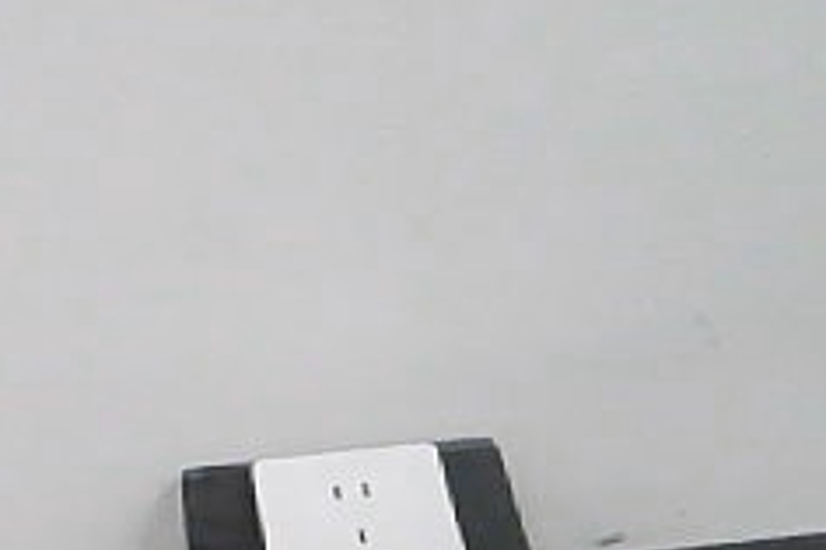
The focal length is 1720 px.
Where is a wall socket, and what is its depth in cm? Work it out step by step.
Pixel: (362, 523)
Endpoints: (265, 544), (456, 522)
Apparent span = √((456 - 265)² + (544 - 522)²) = 192 px
Physical span ≈ 8.6 cm
Depth = focal length · physical span / apparent span = 1720 · 8.6 / 192 = 77.0 cm
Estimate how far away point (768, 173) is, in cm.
77.3
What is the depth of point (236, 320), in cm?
77.6
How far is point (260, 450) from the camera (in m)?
0.801
